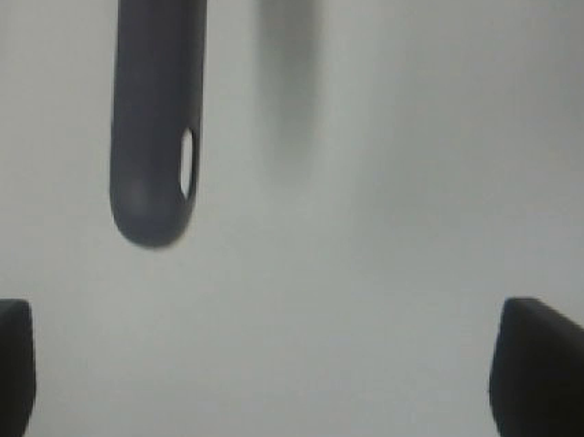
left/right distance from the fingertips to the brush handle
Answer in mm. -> left 30 millimeters
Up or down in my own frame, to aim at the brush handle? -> up
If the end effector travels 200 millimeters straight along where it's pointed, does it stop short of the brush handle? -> no
